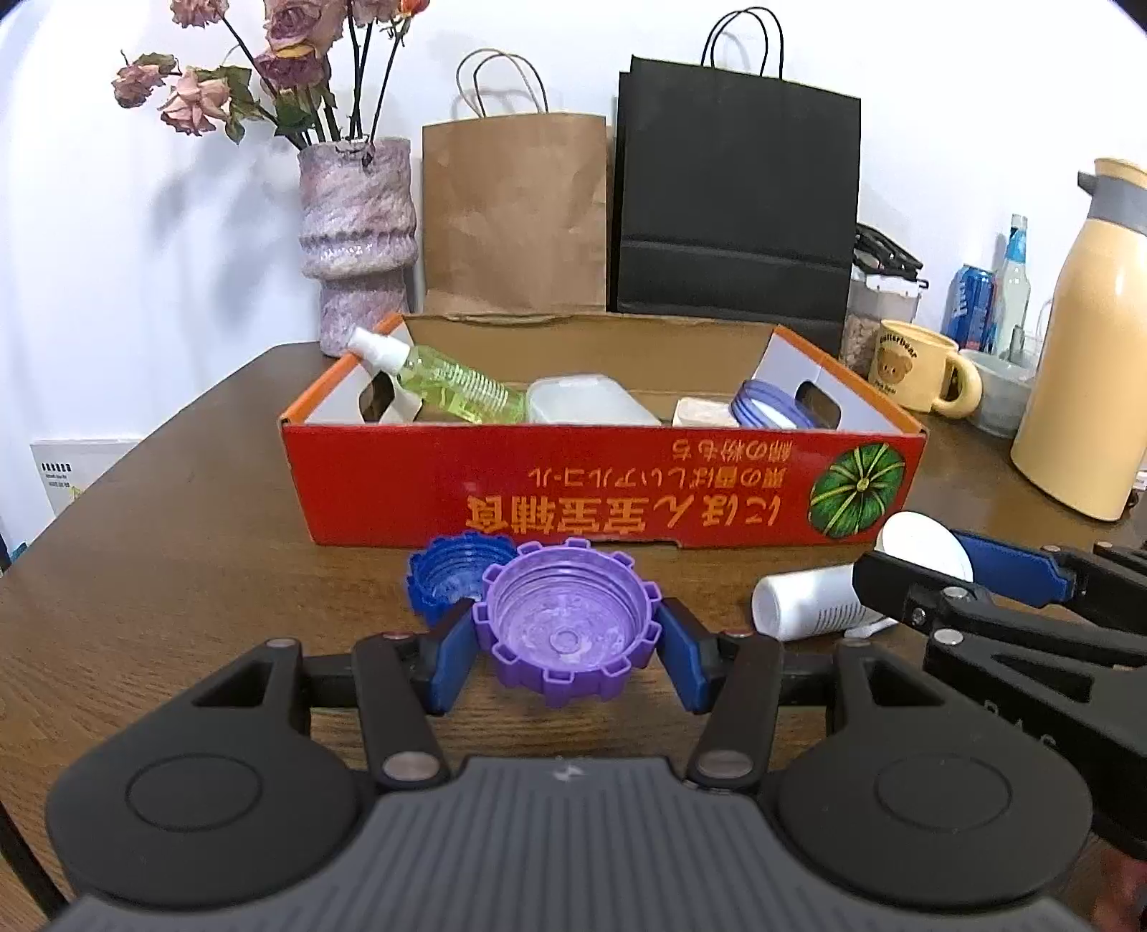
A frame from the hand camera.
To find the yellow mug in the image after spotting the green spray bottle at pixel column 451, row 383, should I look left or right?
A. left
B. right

B

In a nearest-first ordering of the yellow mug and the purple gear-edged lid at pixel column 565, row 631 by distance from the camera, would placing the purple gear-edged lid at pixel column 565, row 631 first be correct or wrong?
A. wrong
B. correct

B

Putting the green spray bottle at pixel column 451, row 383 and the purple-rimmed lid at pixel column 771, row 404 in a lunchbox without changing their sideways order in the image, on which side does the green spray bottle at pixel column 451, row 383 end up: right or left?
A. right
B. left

B

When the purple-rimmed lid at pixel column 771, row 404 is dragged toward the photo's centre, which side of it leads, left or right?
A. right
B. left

B

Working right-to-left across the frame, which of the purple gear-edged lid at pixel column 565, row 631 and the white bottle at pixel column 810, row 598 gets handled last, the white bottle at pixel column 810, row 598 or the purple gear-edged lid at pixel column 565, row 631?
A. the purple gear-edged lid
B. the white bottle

A

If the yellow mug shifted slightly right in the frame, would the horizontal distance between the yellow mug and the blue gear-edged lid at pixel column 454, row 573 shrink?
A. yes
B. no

B

